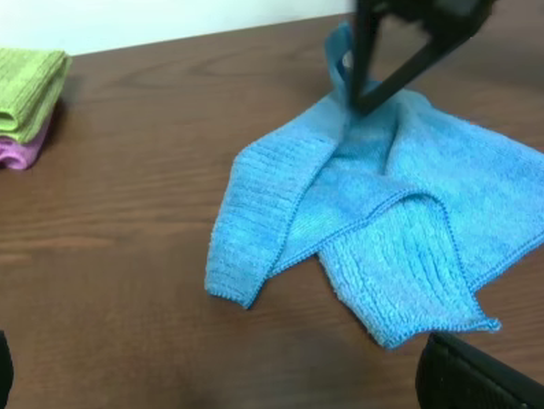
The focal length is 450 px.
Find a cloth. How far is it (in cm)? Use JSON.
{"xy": [396, 191], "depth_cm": 29.1}
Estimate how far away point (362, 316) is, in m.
0.251
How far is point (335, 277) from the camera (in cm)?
27.0
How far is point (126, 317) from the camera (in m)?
0.277
